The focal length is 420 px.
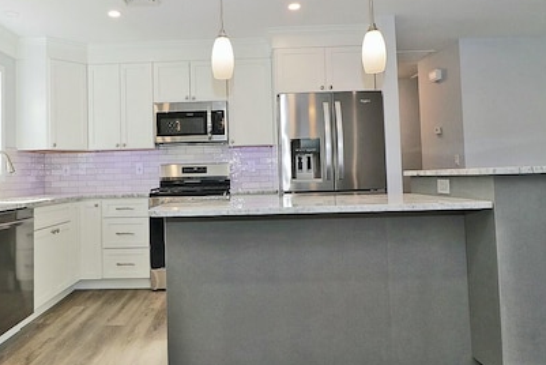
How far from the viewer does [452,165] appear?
5.32 metres

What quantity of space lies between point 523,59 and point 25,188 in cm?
556

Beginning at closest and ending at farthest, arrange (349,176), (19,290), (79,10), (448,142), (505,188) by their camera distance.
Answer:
(505,188) → (19,290) → (79,10) → (349,176) → (448,142)

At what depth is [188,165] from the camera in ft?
14.9

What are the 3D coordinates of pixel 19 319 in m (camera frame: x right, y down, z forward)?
(-1.73, 0.94, 2.69)

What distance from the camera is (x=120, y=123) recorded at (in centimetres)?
431

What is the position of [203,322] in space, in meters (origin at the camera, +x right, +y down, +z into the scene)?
(-0.37, 0.73, 2.18)

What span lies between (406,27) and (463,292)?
3.02 m

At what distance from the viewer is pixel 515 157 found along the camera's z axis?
510 cm

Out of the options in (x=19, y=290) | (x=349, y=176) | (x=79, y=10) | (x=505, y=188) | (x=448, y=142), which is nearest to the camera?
(x=505, y=188)

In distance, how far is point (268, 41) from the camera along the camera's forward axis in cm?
438

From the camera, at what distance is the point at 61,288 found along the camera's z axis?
137 inches

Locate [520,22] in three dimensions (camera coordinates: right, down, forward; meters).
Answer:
(2.39, -1.57, 4.55)

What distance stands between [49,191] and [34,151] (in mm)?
520

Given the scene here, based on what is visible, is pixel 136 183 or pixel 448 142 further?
pixel 448 142

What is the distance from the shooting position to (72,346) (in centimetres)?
259

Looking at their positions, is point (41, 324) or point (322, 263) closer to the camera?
point (322, 263)

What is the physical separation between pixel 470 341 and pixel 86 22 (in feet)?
12.3

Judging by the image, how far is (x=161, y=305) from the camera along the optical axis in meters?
3.53

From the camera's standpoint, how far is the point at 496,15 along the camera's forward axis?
4.30m

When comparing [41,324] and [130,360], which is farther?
[41,324]

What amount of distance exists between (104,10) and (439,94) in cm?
404

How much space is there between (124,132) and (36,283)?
1.86 meters
